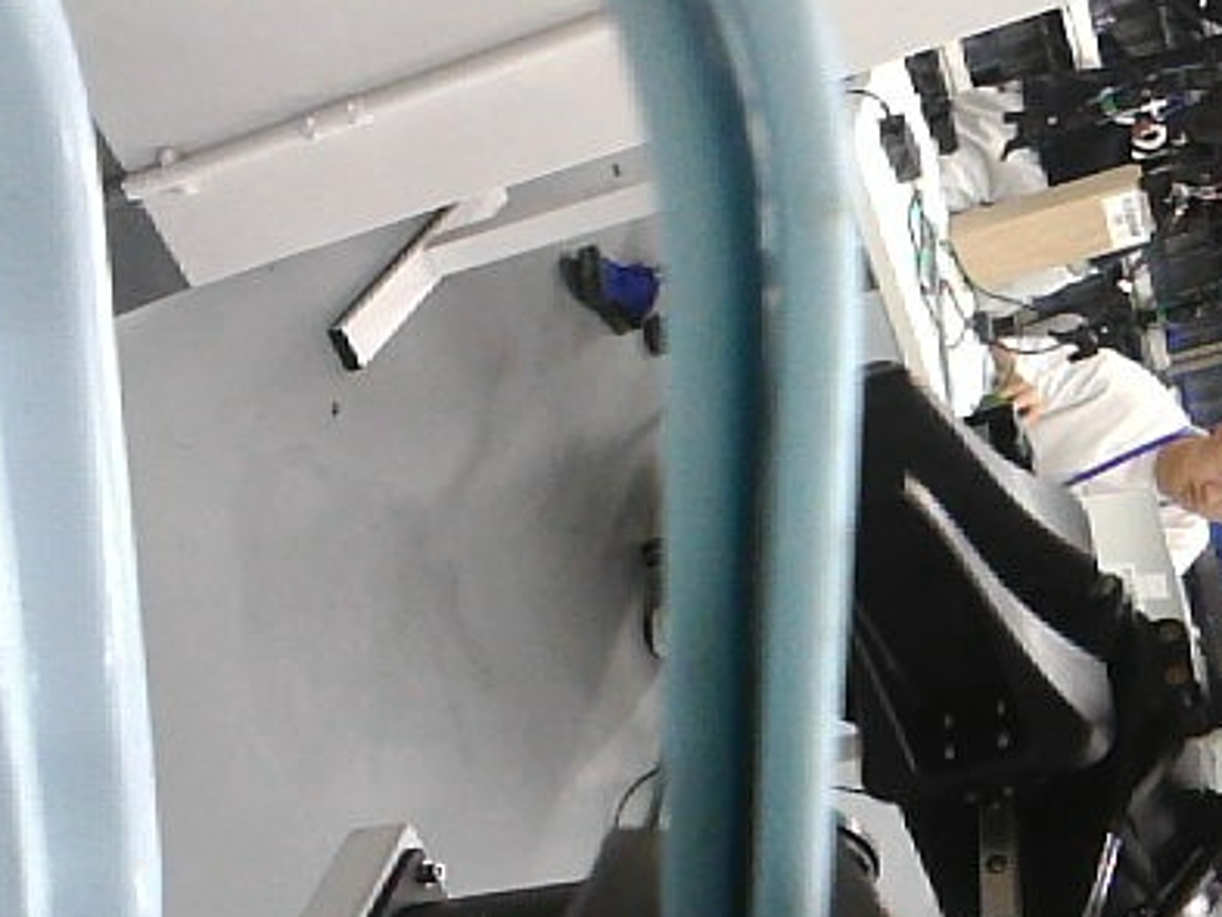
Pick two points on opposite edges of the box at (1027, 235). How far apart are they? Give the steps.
Real span ≈ 26.3 cm
Edges: (959, 255), (1144, 202)
Span in the image = √((1144 − 959)² + (255 − 202)²) = 192 px
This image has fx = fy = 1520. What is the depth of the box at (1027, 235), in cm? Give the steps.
Distance = focal length × real span ÷ span in the image = 1520 × 26.3 ÷ 192 = 208.2 cm
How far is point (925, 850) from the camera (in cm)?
33.5
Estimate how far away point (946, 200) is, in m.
2.08
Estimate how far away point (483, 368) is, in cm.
219.5
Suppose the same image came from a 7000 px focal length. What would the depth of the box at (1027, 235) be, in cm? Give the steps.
Distance = focal length × real span ÷ span in the image = 7000 × 26.3 ÷ 192 = 958.9 cm
